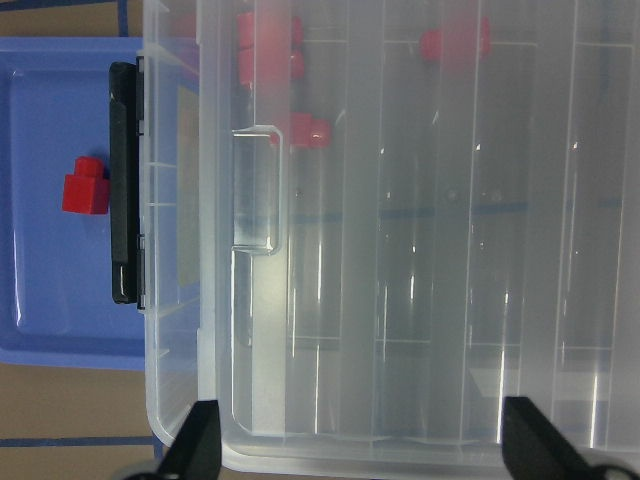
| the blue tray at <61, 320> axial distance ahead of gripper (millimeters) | 324 |
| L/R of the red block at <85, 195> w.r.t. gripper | left |
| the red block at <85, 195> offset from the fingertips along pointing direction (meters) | 0.295 |
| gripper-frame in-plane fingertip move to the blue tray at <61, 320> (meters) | left by 0.292 and down by 0.063 |
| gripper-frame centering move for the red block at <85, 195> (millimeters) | left by 244 and up by 69 |
